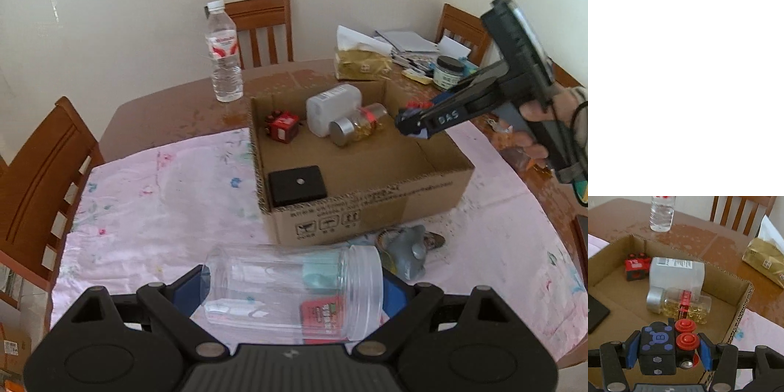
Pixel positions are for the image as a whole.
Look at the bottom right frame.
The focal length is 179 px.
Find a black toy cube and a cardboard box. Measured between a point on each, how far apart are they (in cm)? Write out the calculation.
Black toy cube: pixel (657, 345), depth ≈ 11.7 cm
Cardboard box: pixel (740, 312), depth ≈ 22.3 cm
Offset across the image ≈ 10.3 cm
Depth offset = 22.3 - 11.7 = 10.6 cm
Straight-line distance = sqrt(offset across the image^2 + depth offset^2) = sqrt(10.3^2 + 10.6^2) = 14.8 cm
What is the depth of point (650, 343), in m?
0.119
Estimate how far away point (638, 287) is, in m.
0.317
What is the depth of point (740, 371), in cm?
23.6
